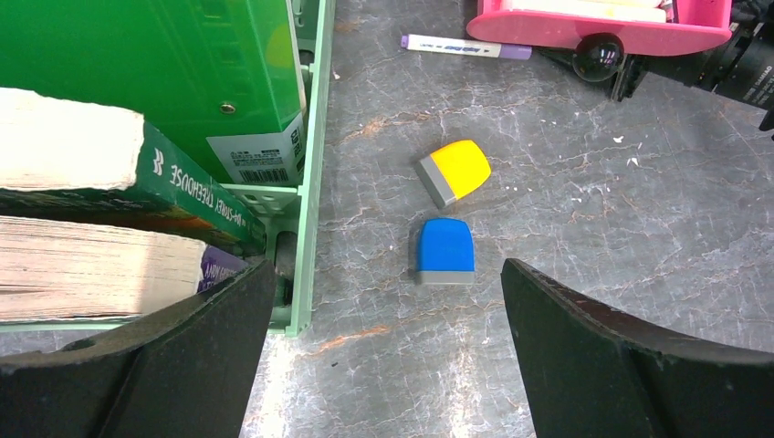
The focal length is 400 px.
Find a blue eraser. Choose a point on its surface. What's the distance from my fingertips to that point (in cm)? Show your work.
Where the fingertips would meet: pixel (388, 269), depth ≈ 14.9 cm
Blue eraser: pixel (444, 246), depth ≈ 30.5 cm
Forward = object depth - fingertip depth = 30.5 - 14.9 = 15.6 cm
Right of the fingertips ≈ 4.2 cm
Down from the fingertips ≈ 0.2 cm
Straight-line distance = √(forward² + right² + down²) = √(15.6² + 4.2² + 0.2²) = 16.2 cm
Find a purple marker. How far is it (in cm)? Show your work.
Location: (423, 43)
Edges: (402, 41), (531, 53)
Apparent size = √((531 - 402)² + (53 - 41)²) = 130 px
Real size ≈ 12.1 cm
Distance from the camera = focal length · real size / apparent size = 400 · 12.1 / 130 = 37.2 cm
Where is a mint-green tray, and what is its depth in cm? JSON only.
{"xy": [286, 207], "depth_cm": 27.5}
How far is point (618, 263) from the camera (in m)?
0.345
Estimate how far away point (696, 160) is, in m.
0.376
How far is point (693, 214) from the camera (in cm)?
36.4
